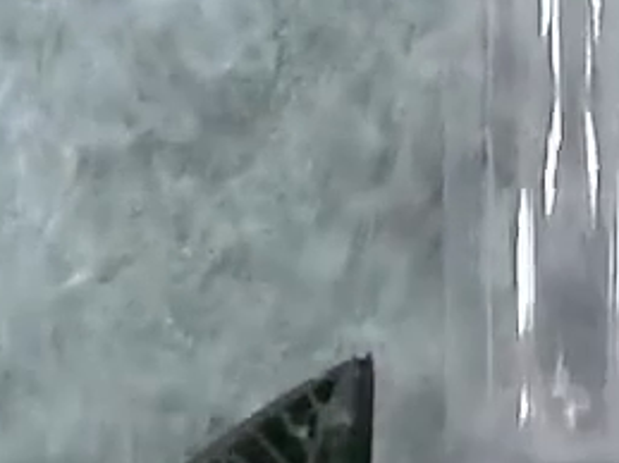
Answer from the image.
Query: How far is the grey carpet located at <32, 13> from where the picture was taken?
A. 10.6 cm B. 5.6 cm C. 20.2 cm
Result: C
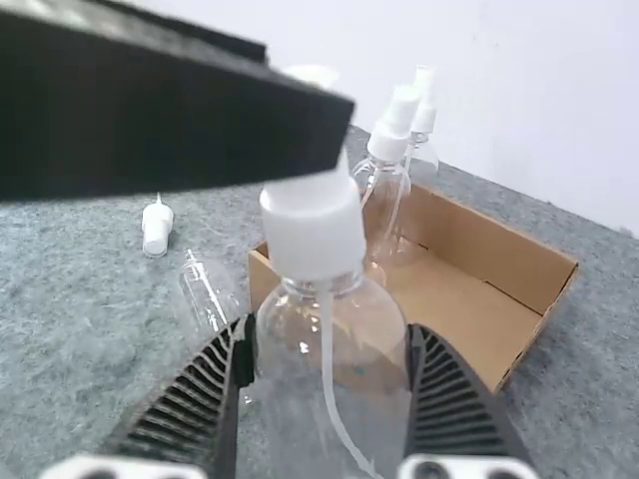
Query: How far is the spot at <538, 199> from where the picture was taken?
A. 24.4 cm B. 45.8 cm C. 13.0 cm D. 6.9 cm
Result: B
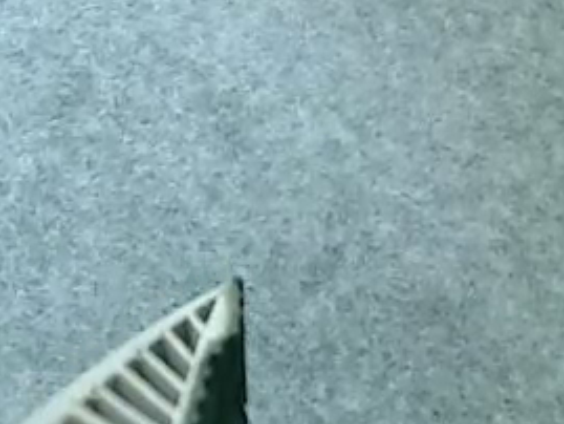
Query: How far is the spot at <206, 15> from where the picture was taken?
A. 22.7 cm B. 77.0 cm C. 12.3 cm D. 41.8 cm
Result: D
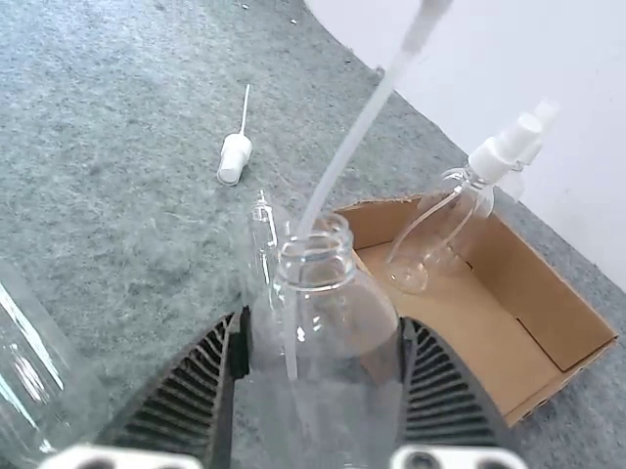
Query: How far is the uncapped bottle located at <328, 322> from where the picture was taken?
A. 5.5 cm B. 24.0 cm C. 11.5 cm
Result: C
